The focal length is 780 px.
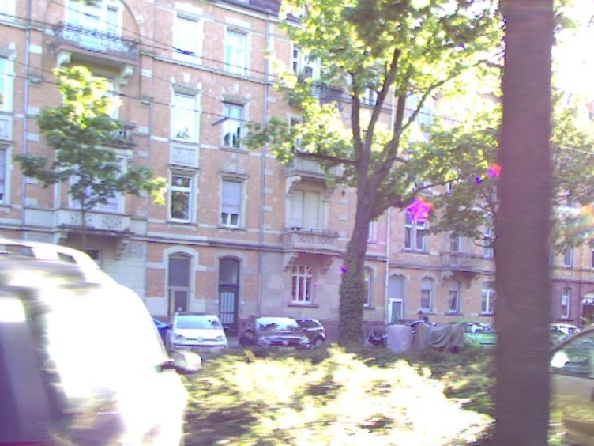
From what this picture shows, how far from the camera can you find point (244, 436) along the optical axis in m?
6.26

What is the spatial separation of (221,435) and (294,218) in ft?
119

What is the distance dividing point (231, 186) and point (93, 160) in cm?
1880

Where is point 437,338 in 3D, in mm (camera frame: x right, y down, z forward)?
(4745, 3732, 26326)

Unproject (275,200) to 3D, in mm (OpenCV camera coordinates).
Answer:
(-1179, -1112, 41708)

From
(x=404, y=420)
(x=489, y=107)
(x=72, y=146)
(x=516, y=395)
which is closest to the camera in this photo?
(x=516, y=395)

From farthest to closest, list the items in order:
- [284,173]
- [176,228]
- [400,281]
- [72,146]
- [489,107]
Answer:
[400,281], [284,173], [176,228], [72,146], [489,107]

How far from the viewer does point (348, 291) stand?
85.2 ft

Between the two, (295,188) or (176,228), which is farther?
(295,188)

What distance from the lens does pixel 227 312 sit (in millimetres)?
39935

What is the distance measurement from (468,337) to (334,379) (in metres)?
21.3

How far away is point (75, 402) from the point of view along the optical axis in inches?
103

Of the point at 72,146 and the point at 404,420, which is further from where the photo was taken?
the point at 72,146

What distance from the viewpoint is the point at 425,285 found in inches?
1926

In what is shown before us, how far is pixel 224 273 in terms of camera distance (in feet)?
137

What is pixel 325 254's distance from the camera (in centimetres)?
4297

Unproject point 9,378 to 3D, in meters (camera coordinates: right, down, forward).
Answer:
(-0.78, 0.40, 2.03)

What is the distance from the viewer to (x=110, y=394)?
329 centimetres

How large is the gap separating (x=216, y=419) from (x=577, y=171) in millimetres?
28027

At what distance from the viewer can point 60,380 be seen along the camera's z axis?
2.43 m

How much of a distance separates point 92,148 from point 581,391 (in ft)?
53.2

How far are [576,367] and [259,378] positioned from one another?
3.10 metres

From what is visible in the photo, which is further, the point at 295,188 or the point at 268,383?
the point at 295,188
